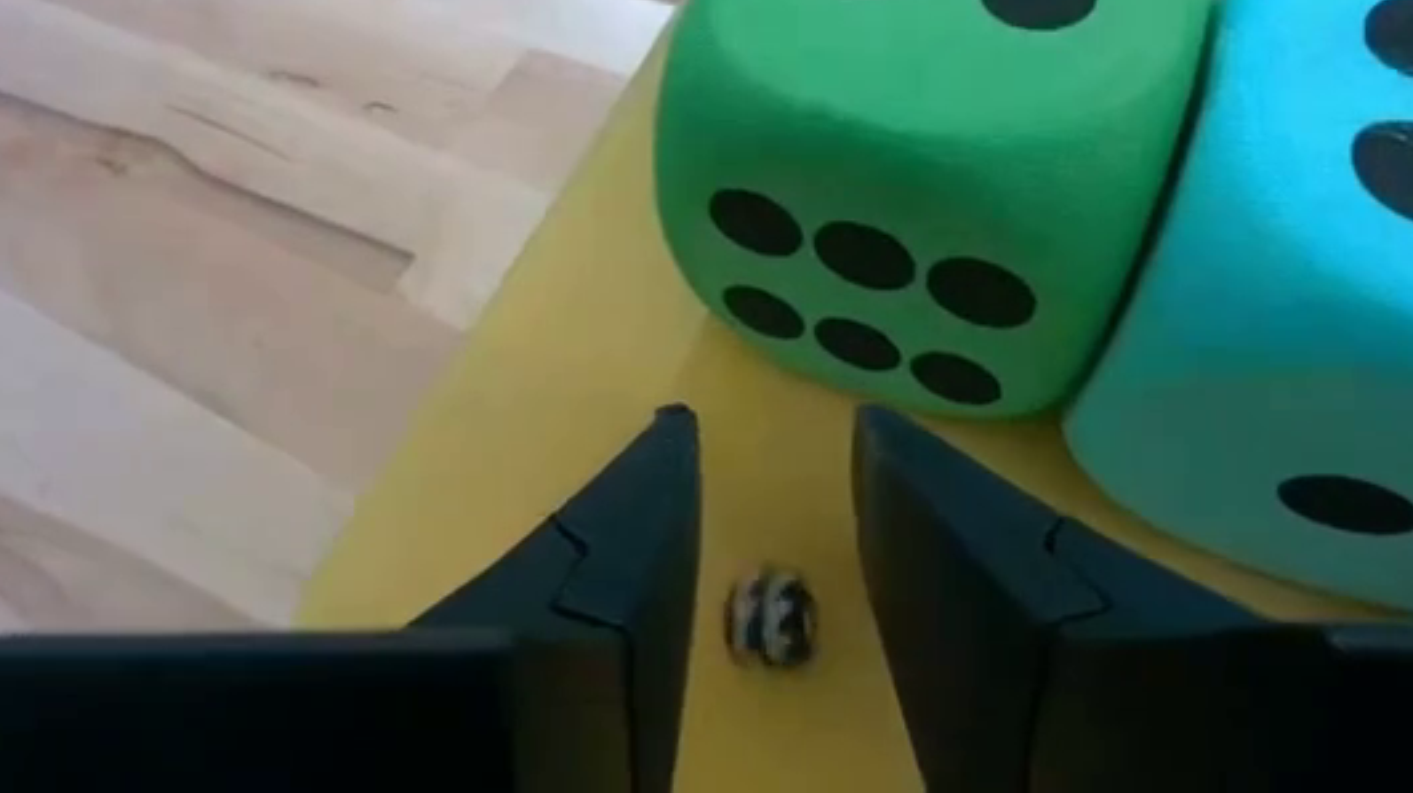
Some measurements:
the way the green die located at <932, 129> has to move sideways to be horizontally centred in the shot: left.
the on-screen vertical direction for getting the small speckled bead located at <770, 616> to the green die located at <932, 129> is up
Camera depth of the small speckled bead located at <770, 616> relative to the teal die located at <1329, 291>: farther.
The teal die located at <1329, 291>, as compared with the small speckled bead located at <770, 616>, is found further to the right in the image.
